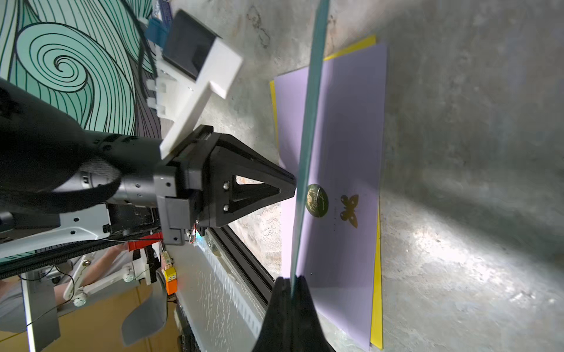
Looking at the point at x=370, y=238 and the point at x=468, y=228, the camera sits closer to the point at x=468, y=228.
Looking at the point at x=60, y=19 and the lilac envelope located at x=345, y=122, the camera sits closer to the lilac envelope located at x=345, y=122.
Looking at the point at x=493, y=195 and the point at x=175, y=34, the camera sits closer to the point at x=493, y=195.
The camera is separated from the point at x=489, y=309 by 0.11 m.
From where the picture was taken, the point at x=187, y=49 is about 0.13 m away.
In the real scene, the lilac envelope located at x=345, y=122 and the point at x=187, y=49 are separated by 0.12 m, point to point.
